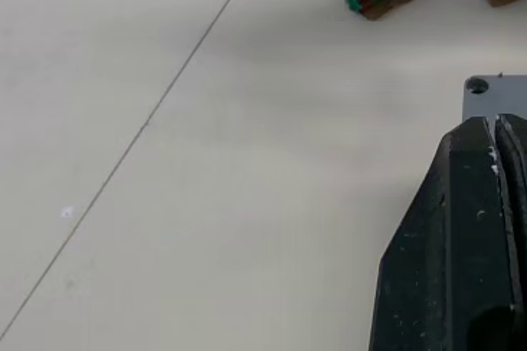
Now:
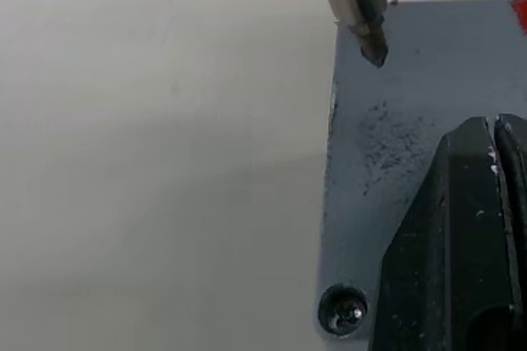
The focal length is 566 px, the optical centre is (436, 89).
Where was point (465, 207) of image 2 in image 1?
on the gripper
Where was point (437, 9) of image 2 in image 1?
[520, 82]
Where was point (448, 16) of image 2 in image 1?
out of view
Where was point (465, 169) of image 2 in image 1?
on the gripper
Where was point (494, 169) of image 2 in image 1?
on the gripper
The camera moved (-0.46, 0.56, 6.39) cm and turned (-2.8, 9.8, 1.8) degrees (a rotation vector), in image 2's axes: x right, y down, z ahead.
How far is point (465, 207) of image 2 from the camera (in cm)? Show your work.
Match in image 1: it moves with the camera, so can't triangulate
Depth ≈ 6.8 cm
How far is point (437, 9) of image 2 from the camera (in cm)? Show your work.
Match in image 1: (520, 82)
Lens distortion: small
Without the rotation = (520, 82) rotated by (2.8, -9.8, -1.8) degrees = (422, 53)
Shift in y = 53 - 9 = 44 px
Pixels from centre = 53 - 89 = -36 px
Depth = (focal length · move down - pixels from centre · move ahead) / shift = (566 · 0.56 - (-36) · 6.39) / 44 = (316.96 - (-230.04)) / 44 = 547 / 44 = 12.4 cm
